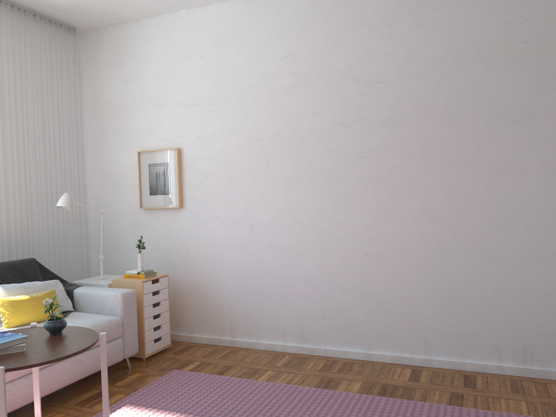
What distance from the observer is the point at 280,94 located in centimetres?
386

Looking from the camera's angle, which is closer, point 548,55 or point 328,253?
point 548,55

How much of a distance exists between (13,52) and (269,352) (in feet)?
10.5

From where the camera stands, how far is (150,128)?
436cm

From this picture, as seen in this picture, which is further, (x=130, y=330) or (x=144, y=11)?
(x=144, y=11)

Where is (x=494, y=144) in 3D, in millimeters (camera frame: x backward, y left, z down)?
(-3270, -1470, -494)

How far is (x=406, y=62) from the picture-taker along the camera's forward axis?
137 inches

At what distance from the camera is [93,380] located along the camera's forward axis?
3422 mm

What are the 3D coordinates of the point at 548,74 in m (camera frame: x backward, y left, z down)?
(-3.13, -1.76, -0.93)

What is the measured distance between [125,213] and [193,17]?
186cm

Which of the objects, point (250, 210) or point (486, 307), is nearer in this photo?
point (486, 307)

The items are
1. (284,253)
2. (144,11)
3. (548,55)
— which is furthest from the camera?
(144,11)

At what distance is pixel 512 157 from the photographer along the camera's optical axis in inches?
127

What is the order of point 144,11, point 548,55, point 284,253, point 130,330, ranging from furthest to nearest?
1. point 144,11
2. point 284,253
3. point 130,330
4. point 548,55

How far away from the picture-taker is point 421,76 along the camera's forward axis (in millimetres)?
3435

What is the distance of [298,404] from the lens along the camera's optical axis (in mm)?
2882

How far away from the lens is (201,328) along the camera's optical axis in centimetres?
425

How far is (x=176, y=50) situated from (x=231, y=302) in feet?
7.36

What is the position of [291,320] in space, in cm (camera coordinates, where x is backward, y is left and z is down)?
(-391, -11, 84)

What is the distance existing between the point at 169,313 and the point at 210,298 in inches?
14.5

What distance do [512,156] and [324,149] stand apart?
132 centimetres

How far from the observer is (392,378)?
3.28 metres

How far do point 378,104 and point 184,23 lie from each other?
187 cm
